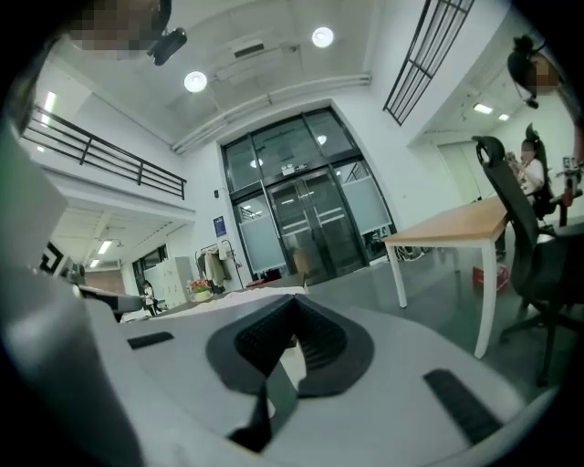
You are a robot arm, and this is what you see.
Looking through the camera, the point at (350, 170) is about 3.07 m away.
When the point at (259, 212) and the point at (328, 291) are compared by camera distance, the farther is the point at (259, 212).
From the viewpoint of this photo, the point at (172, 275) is 2.61 m away.
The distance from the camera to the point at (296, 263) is 2.99 m.
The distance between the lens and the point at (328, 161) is 3.02 m.
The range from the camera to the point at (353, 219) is 2.86 m.
